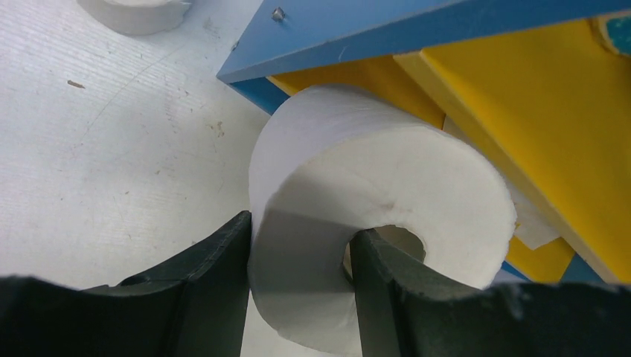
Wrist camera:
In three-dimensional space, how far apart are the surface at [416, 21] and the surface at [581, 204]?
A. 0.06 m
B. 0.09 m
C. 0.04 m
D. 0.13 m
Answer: D.
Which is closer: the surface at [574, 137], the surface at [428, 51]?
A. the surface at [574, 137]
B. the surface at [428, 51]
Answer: B.
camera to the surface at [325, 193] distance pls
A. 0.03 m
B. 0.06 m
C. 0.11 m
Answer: C.
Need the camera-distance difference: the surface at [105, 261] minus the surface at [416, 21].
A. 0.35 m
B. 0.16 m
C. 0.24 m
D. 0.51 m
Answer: C.
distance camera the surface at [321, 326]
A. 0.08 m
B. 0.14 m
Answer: B.
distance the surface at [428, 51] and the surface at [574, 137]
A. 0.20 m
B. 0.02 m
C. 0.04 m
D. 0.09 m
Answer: D.
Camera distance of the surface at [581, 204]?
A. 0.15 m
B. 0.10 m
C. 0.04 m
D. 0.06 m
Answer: A.
